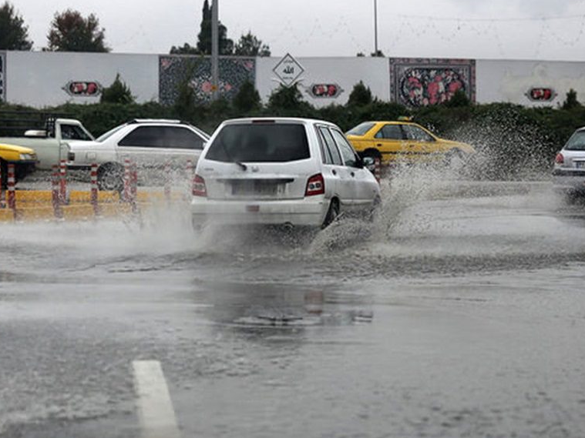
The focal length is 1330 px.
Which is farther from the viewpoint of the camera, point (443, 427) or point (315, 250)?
point (315, 250)

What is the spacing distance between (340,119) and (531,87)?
16.6 metres

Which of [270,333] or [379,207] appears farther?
[379,207]

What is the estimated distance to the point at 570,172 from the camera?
2604 centimetres

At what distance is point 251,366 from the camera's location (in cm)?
740

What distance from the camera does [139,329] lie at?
28.3ft

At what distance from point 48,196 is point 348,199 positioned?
1005cm

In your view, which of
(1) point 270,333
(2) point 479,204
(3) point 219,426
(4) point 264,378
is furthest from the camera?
(2) point 479,204

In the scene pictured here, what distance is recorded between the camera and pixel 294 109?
44.8 meters

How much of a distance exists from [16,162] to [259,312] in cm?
1859

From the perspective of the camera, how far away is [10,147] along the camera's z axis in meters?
27.4

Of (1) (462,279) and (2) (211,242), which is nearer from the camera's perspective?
(1) (462,279)

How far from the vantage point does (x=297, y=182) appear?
1501 cm

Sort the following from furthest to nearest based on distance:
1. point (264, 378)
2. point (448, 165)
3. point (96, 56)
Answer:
point (96, 56), point (448, 165), point (264, 378)

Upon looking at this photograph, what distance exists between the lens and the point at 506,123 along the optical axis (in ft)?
153

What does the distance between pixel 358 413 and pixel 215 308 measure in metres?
3.71

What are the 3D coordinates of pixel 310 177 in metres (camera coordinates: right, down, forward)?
(0.20, -0.47, 15.04)

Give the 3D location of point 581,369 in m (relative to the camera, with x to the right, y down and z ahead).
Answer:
(1.61, 0.84, 7.50)

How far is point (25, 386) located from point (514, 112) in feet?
134

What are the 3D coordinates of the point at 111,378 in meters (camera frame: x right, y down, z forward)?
(-0.95, 0.84, 6.93)

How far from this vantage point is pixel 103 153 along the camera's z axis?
28784 mm

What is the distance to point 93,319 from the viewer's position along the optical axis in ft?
29.9

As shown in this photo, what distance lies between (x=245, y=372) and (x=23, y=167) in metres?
21.2
